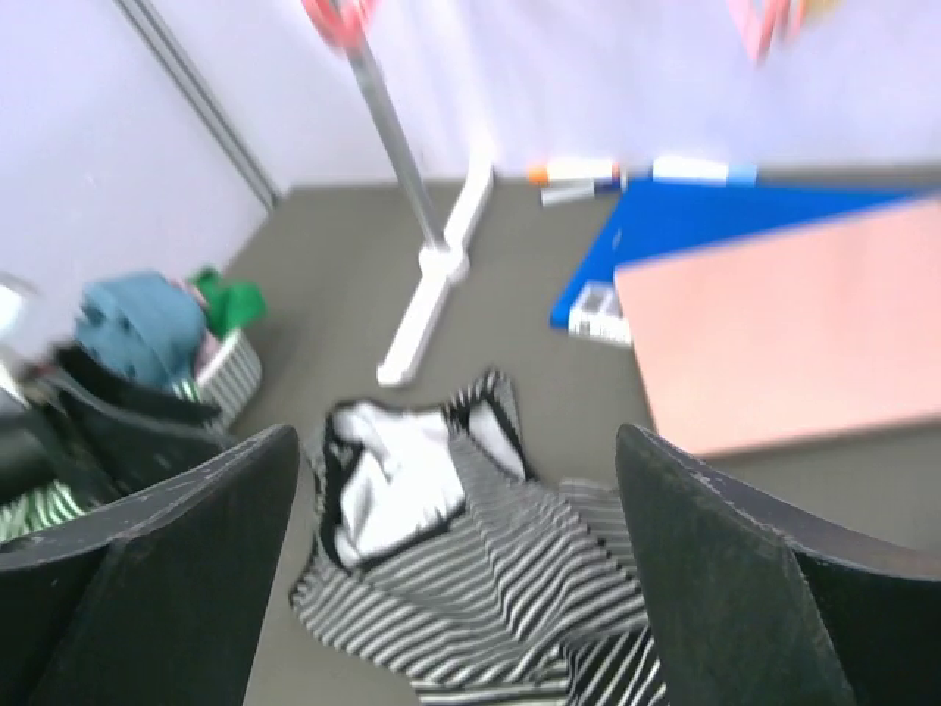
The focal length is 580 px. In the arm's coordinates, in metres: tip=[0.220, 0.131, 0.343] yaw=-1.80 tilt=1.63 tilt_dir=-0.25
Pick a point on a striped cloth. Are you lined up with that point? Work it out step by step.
Striped cloth: at (515, 606)
Going straight down, the gripper lands at: (602, 687)
Error right in the picture ≈ -0.046 m
Error up in the picture ≈ 0.048 m
Picture right, in the arm's axes = (cos(yaw), sin(yaw)) = (cos(-1.80), sin(-1.80)) = (-0.227, -0.974)
Picture up, in the arm's axes = (-sin(yaw), cos(yaw)) = (0.974, -0.227)
Move = error right × picture right + error up × picture up = -0.046 × (-0.227, -0.974) + 0.048 × (0.974, -0.227) = (0.057, 0.034) m
Goal = tip + move = (0.220, 0.131) + (0.057, 0.034) = (0.277, 0.165) m
Distance to move = √(0.057² + 0.034²) = 0.066 m
Lined up (within 0.02 m)? 0.066 ≥ 0.02, so no
